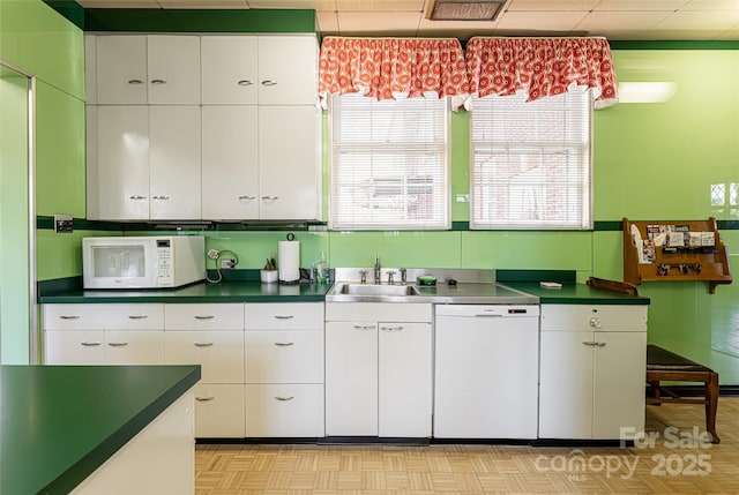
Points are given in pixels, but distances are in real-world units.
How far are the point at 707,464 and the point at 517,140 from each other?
7.69 feet

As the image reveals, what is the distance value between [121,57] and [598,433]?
383 centimetres

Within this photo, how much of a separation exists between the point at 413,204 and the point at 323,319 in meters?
1.22

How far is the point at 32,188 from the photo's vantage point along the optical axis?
7.52ft

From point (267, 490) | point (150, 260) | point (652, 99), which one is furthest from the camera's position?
point (652, 99)

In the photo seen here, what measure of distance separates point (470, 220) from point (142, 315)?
230cm

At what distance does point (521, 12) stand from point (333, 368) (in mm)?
2585

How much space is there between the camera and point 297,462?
92.7 inches

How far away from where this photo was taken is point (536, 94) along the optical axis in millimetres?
2920

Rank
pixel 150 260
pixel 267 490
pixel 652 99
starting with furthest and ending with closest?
1. pixel 652 99
2. pixel 150 260
3. pixel 267 490

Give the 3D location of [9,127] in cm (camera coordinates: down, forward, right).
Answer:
(-65, 224, -194)

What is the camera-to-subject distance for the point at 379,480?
2193 millimetres

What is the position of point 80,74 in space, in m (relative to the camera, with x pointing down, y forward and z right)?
(-1.12, 2.69, -1.88)

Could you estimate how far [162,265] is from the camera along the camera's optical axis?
259 cm

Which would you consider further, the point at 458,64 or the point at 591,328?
the point at 458,64

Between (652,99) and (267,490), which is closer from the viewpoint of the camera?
(267,490)

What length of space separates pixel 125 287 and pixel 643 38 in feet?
13.3

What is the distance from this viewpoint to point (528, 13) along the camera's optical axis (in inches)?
108

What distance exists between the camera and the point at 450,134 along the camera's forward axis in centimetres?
316

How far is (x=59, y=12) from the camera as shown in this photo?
2.53 m

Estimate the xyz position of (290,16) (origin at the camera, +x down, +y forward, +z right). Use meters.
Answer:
(-1.53, 2.74, -0.52)

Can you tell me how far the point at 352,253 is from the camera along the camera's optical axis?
3.18 meters

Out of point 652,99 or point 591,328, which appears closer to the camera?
point 591,328
